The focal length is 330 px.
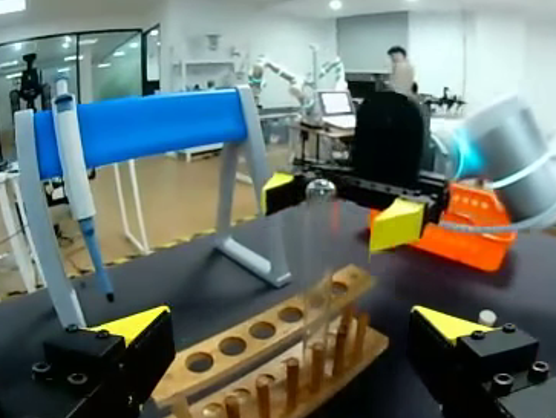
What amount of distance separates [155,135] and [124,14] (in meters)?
5.92

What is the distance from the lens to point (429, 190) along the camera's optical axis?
0.25 m

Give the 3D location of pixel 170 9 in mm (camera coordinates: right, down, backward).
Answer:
(-1608, -2899, -3948)

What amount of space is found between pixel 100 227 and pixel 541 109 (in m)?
5.66

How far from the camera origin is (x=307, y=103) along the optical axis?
2.93 m

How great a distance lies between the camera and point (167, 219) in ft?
8.61

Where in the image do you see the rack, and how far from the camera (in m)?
(273, 369), 0.294 m

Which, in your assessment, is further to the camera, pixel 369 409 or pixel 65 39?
pixel 65 39

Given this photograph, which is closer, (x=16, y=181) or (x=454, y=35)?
(x=16, y=181)

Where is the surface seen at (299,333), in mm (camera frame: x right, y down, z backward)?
(17, 104, -259)

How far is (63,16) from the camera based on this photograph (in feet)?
12.41

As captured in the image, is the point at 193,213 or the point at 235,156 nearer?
the point at 235,156

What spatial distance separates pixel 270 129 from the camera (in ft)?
17.70

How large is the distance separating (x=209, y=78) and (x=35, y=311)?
189.77 inches

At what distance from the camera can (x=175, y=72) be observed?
4.41m

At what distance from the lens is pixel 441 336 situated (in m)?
0.08

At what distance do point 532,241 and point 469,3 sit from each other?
492.1 cm

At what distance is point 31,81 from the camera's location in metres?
2.12
